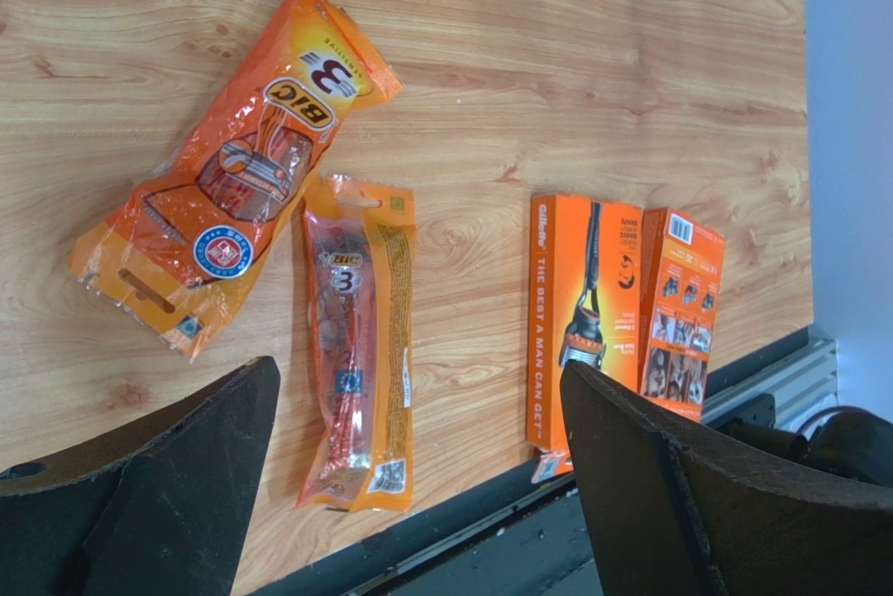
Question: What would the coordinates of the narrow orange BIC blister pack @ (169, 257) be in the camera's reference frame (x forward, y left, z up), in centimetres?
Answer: (23.1, 10.9, 2.0)

